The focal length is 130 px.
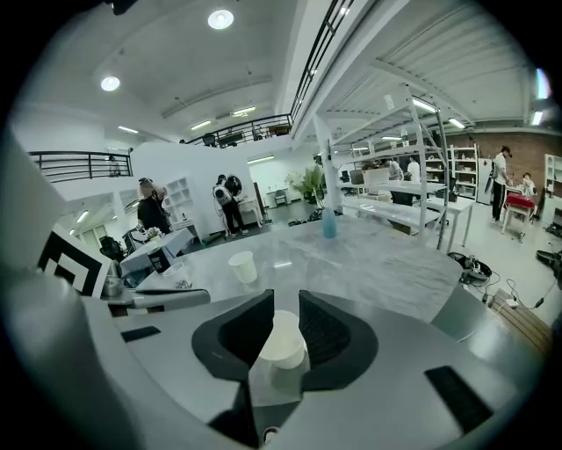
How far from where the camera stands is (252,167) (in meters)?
5.209

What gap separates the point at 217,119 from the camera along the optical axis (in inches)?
189.09

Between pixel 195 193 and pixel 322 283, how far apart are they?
4048mm

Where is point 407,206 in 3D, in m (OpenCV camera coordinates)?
(2.073, -0.351, 1.752)

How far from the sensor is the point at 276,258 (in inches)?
18.13

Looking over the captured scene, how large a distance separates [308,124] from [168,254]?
395.5cm

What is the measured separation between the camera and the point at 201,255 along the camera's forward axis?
2.065 ft

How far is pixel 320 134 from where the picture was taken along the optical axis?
2.475 meters

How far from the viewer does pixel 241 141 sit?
4598 mm

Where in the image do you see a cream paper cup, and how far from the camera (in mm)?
(243,266), 334 mm

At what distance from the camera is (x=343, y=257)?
377 millimetres

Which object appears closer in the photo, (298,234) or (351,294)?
(351,294)

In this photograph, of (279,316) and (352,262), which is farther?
(352,262)

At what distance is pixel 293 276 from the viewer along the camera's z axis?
1.154ft

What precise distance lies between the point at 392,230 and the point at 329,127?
3091mm

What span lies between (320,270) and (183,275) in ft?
1.357

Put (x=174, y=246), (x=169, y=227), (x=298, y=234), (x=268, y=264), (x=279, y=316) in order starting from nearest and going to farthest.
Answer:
(x=279, y=316) → (x=268, y=264) → (x=298, y=234) → (x=174, y=246) → (x=169, y=227)

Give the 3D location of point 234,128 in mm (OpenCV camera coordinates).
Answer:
(-1978, -3944, 4439)
